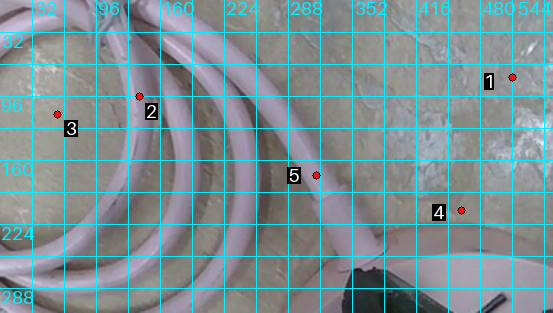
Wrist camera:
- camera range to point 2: 16.5 cm.
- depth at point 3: 18.3 cm.
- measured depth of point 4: 18.1 cm.
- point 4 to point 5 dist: 4.3 cm.
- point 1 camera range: 17.7 cm.
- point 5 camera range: 16.7 cm.
